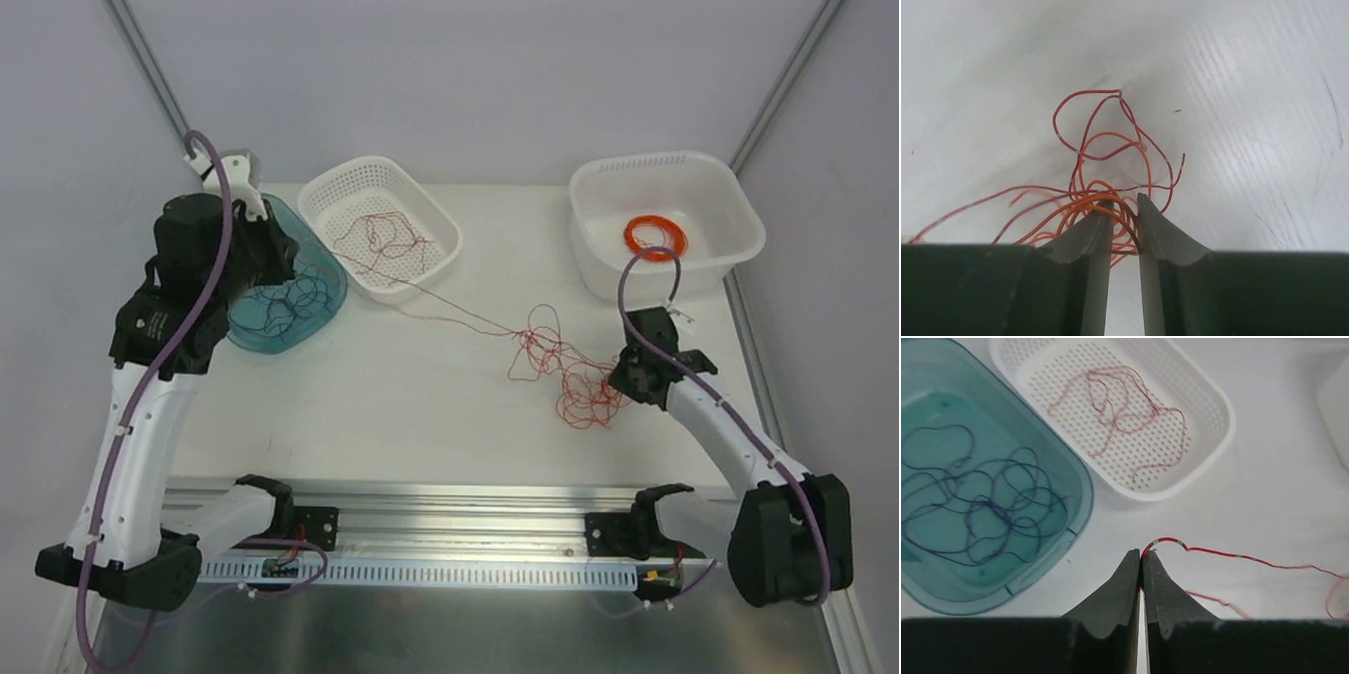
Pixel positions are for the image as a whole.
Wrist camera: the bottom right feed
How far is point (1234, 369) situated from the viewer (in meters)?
0.65

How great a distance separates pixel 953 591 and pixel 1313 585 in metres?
0.54

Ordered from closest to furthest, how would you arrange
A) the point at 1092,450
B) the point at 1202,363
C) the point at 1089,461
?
the point at 1089,461
the point at 1092,450
the point at 1202,363

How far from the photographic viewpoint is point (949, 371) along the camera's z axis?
1.688 ft

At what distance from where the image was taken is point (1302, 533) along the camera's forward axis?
1.844ft

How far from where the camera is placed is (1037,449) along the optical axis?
0.51m

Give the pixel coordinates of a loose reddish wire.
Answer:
(1126,407)

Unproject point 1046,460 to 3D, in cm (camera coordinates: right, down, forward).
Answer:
(-11.3, -6.6, 50.1)

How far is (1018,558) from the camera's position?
19.04 inches

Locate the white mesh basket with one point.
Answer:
(1022, 338)

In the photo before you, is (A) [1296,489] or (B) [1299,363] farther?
(B) [1299,363]

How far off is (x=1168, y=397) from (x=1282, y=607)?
396 millimetres

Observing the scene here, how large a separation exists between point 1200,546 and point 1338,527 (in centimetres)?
26.4

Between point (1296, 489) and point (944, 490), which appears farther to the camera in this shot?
point (1296, 489)

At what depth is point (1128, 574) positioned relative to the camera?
110mm

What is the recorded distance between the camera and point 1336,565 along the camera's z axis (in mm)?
553

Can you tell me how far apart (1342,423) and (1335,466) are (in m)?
0.08

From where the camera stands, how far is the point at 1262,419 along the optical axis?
625mm

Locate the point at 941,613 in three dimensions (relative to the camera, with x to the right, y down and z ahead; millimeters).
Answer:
(-203, 118, 383)
